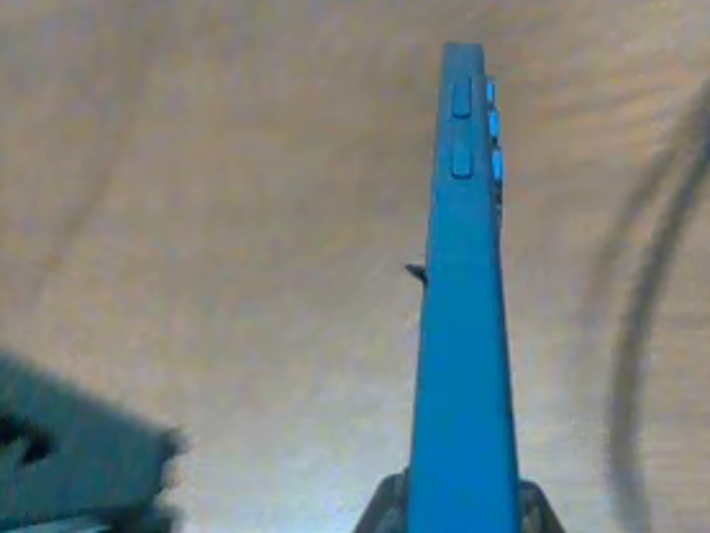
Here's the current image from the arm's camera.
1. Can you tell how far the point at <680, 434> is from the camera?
23.2 cm.
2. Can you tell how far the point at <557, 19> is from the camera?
26.0 cm.
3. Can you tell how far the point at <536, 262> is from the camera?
26.3 cm.
